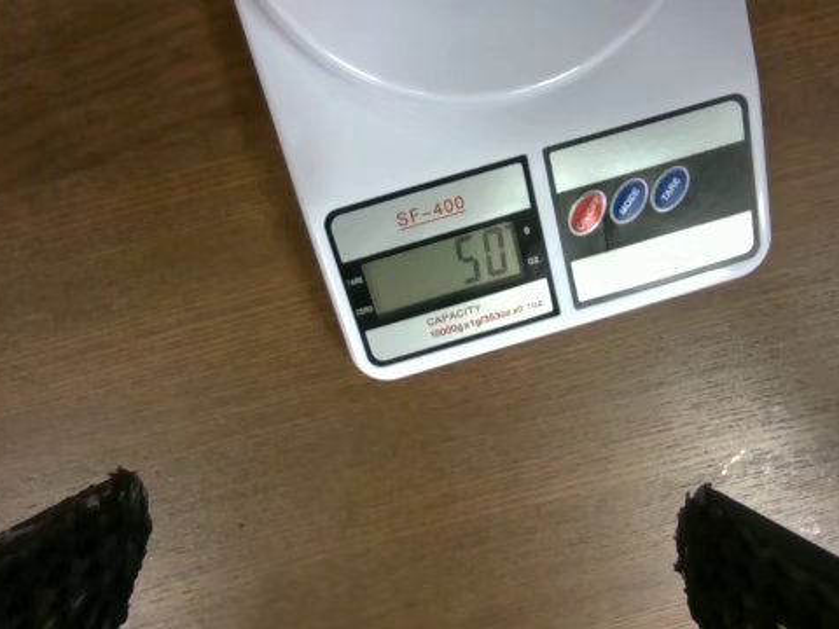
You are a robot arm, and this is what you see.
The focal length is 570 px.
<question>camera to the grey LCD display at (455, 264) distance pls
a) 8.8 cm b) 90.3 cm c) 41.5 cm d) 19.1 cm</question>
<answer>d</answer>
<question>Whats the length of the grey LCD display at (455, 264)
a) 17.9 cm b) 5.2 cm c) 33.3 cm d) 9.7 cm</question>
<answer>b</answer>
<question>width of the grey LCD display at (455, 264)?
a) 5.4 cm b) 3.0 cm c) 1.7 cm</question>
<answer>c</answer>
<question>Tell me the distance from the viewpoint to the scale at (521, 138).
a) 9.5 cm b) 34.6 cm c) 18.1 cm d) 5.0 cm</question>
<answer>c</answer>
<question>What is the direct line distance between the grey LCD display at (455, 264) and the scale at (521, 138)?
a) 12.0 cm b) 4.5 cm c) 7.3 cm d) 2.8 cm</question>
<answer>b</answer>
